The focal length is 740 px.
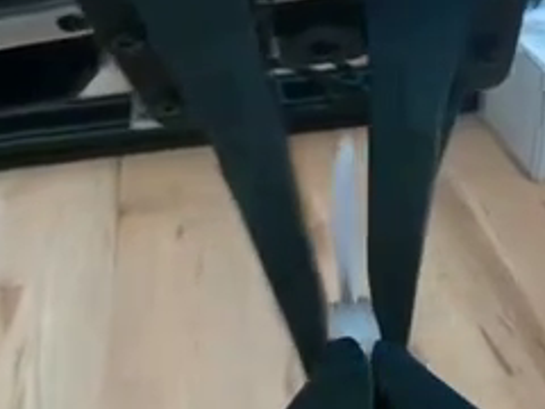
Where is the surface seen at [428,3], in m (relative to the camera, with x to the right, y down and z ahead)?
(0.027, -0.034, 0.127)

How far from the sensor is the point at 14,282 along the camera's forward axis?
0.435m

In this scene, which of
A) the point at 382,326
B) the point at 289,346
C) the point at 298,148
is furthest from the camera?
the point at 298,148

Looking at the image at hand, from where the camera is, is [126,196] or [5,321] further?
[126,196]

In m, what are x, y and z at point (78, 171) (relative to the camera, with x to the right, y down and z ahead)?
(-0.140, -0.023, 0.542)

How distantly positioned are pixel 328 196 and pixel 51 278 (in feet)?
0.593

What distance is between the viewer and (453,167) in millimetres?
505

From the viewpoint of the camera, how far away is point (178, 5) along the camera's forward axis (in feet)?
0.437

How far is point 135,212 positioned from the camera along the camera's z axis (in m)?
0.490

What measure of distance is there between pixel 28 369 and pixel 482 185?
29.9cm

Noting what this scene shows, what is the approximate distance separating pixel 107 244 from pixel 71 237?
0.026m

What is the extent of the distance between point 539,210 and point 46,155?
1.148 feet

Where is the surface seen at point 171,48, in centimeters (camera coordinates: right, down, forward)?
(-1.8, -2.7, 13.3)

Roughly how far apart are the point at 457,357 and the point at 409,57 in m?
0.254

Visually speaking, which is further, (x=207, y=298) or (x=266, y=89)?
(x=207, y=298)

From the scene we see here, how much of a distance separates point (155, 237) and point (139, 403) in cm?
13.8

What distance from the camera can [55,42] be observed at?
185mm

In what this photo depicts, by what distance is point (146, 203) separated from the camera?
0.497 m

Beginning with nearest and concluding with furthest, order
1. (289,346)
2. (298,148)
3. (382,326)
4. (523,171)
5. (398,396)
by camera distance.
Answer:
(398,396)
(382,326)
(289,346)
(523,171)
(298,148)

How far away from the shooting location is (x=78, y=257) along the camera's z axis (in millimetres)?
452

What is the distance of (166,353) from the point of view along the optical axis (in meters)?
0.373

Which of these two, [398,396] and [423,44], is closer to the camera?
[398,396]

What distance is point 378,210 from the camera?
0.405 feet
